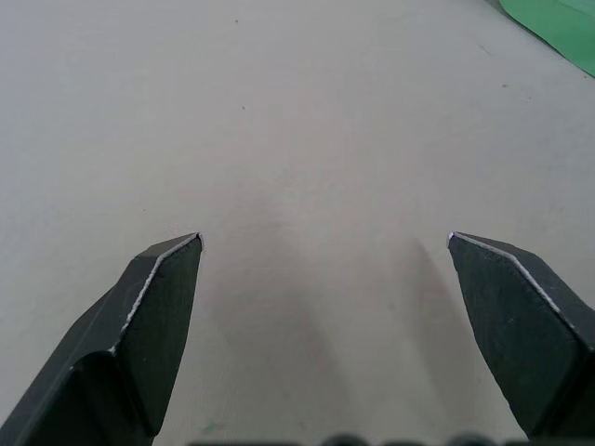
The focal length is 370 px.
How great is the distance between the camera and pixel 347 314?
0.121 m

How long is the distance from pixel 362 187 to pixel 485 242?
0.207 ft

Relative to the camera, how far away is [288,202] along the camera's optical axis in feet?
0.461

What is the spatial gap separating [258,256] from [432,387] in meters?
0.069

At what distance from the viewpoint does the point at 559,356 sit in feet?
0.198

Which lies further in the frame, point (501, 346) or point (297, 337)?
point (297, 337)

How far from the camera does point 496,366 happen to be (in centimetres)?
8.0

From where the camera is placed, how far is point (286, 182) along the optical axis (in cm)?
14.4

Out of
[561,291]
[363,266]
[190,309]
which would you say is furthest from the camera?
[363,266]

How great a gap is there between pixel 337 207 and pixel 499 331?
0.238ft

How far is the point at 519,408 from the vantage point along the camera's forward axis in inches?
2.79

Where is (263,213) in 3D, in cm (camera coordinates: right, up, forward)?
(-1.3, 0.3, 13.8)

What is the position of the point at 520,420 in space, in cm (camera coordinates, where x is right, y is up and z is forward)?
(4.3, -3.9, 7.0)

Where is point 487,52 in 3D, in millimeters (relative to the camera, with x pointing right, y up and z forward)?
(102, 92, 196)

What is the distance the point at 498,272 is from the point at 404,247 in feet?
0.188

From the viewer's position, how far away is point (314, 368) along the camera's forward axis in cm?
11.1

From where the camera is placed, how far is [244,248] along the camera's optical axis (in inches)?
5.17

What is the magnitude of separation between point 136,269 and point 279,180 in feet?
0.266

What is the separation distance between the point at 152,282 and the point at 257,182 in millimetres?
81

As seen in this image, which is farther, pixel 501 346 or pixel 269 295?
pixel 269 295

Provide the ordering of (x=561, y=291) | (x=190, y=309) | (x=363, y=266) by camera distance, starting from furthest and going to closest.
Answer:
(x=363, y=266), (x=190, y=309), (x=561, y=291)

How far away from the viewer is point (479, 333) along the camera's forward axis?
8.8 cm
